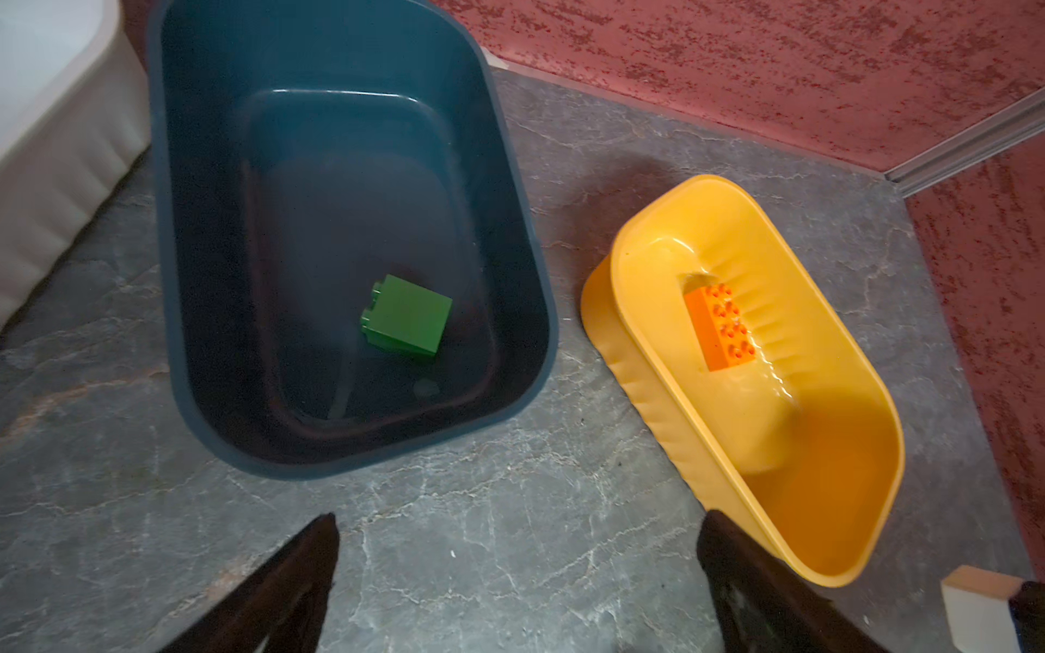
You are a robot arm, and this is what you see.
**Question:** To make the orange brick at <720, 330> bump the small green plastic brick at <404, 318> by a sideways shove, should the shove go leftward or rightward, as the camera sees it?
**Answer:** Leftward.

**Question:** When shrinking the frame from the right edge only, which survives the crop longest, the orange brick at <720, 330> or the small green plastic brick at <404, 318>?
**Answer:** The small green plastic brick.

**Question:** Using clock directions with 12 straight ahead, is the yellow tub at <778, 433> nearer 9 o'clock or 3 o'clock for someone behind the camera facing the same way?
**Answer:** 3 o'clock.

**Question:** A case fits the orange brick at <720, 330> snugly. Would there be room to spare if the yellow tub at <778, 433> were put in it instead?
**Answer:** No.

